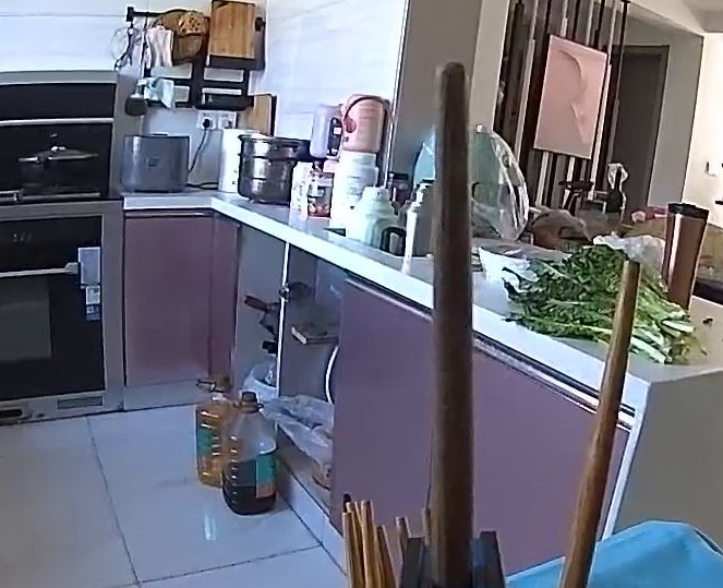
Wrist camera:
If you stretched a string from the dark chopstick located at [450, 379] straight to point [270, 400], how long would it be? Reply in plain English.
Around 1.83m, point to point.
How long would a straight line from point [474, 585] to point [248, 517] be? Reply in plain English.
They're about 1.86m apart.
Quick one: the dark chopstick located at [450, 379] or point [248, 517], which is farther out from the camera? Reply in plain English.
The more distant is point [248, 517].
